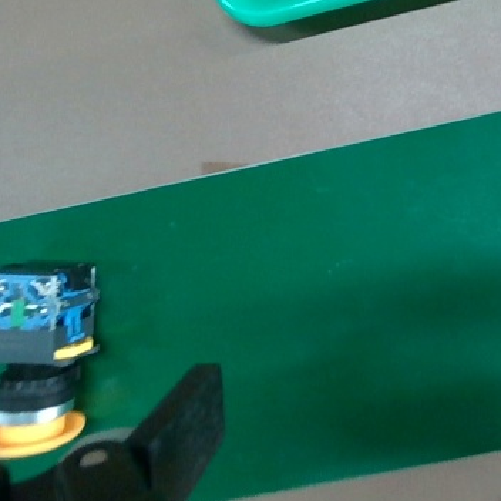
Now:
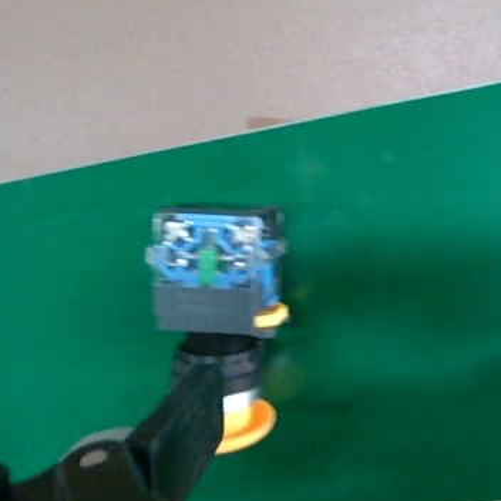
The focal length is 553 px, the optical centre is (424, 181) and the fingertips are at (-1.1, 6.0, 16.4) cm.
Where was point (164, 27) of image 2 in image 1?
[133, 89]
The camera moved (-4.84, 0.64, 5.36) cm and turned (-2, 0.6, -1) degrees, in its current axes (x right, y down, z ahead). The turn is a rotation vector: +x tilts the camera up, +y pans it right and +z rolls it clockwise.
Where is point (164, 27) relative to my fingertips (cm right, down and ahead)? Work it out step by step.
Match in image 1: (133, 89)
Lens distortion: small
Corrected for the turn = (133, 89) rotated by (2, -0.6, 1) degrees = (125, 63)
Parallax in x = 125 − 164 = -39 px
Pixels from centre = 125 − 424 = -299 px
Depth = (focal length × move right − pixels from centre × move ahead) ÷ parallax = (553 × (-4.84) − (-299) × 5.36) ÷ (-39) = (-2676.52 − (-1602.64)) ÷ (-39) = -1073.88 ÷ (-39) = 27.5 cm
Right of the camera ≈ -13.1 cm
Down from the camera ≈ -7.7 cm
From the fingertips = (right, down, depth) − fingertips = (-13.1, -7.7, 27.5) − (-1.1, 6.0, 16.4) = (-12.0, -13.7, 11.1) cm
Between the fingers? no
